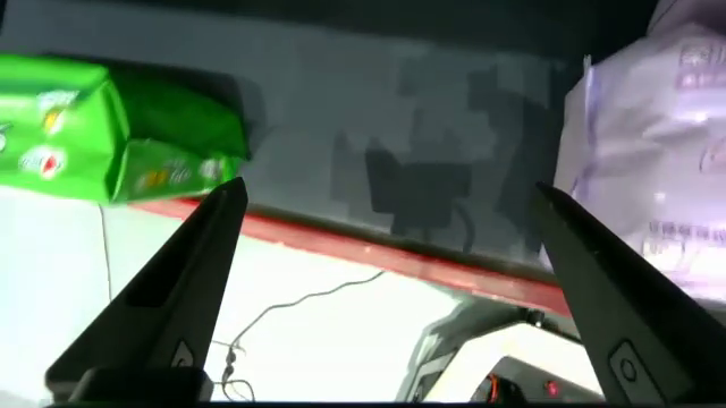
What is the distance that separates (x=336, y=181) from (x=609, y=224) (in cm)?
15.6

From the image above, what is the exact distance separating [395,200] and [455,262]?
56mm

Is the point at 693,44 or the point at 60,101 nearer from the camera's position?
the point at 693,44

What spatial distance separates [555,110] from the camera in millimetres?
231

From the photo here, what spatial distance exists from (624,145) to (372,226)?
0.142 m

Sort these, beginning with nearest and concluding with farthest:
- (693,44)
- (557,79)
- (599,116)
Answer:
(693,44)
(599,116)
(557,79)

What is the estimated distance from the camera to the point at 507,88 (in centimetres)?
23.5

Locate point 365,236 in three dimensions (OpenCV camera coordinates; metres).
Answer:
(0.002, 0.016, 0.248)

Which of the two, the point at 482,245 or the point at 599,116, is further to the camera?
the point at 482,245

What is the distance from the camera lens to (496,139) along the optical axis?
0.236 m

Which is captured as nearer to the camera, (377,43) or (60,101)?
(60,101)

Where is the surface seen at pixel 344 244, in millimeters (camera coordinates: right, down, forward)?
(-12, 22, 248)

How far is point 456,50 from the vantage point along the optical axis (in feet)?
0.789

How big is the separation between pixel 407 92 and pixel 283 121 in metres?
0.088

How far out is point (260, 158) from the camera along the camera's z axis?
10.20 inches

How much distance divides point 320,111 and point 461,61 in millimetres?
98

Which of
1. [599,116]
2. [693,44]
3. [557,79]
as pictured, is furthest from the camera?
[557,79]

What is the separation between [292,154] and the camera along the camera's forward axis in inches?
10.05

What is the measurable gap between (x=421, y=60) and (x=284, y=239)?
0.154 metres

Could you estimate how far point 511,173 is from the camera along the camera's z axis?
0.769 feet

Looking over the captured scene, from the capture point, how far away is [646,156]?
0.462 ft

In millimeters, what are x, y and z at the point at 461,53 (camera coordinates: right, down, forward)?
(64, -103, 240)

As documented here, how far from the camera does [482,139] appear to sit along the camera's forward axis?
23.7 cm
